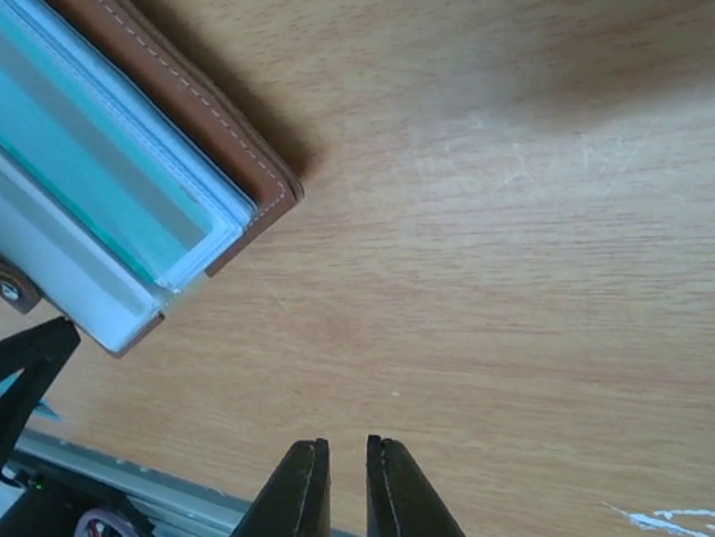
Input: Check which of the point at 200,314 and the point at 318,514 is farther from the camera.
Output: the point at 200,314
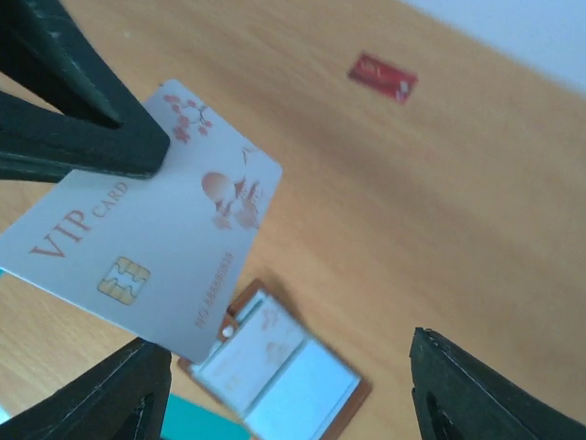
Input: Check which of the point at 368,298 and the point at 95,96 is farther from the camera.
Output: the point at 368,298
